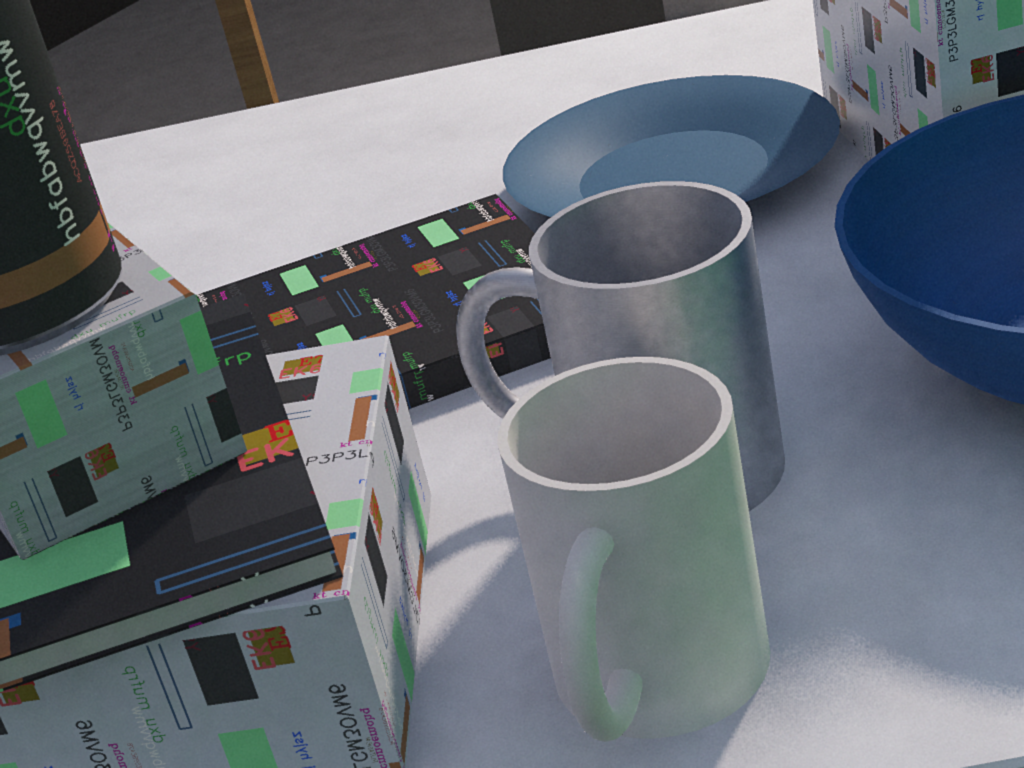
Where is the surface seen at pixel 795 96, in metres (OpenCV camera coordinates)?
(0.140, -0.142, 0.856)

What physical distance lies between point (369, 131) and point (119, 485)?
484 mm

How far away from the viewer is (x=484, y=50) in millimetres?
3553

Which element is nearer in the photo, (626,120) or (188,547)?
(188,547)

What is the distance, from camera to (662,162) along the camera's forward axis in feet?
2.794

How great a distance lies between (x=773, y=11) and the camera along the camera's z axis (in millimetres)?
1007

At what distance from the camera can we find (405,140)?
0.951m

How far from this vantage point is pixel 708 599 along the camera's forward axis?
19.54 inches

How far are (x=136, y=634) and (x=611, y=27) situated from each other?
237.5cm

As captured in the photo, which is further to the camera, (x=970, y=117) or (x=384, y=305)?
(x=384, y=305)

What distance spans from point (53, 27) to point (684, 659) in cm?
392.5

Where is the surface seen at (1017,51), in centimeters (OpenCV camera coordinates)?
(20.4, -13.4, 69.6)

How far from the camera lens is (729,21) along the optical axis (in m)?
1.008

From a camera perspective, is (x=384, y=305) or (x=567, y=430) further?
(x=384, y=305)

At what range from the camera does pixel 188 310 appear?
0.513 metres

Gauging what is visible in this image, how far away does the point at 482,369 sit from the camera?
0.626 meters
